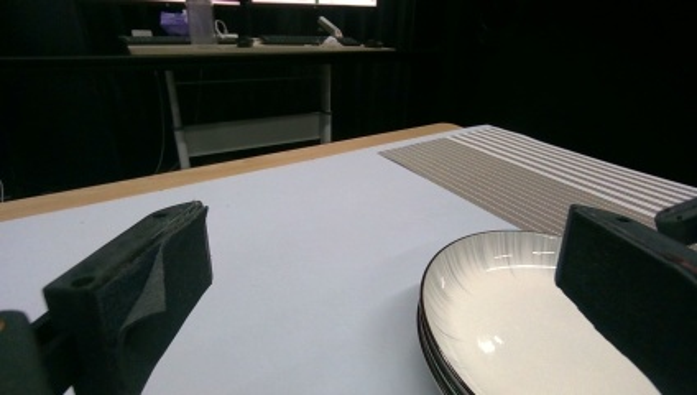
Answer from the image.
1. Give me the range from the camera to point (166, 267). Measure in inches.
About 3 inches.
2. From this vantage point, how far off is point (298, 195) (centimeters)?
About 42 centimeters.
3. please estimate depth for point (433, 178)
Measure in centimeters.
About 47 centimeters.
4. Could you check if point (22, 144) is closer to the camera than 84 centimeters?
No.
